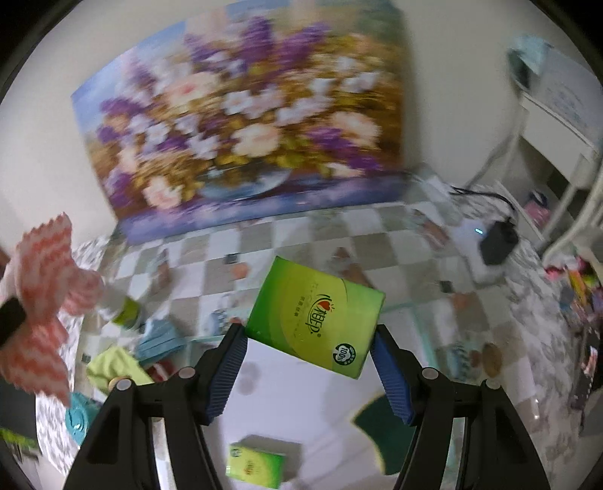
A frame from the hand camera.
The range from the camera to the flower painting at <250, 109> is 0.282 meters.
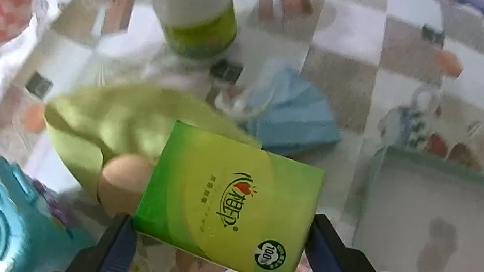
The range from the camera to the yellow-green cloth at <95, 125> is 0.201 meters.
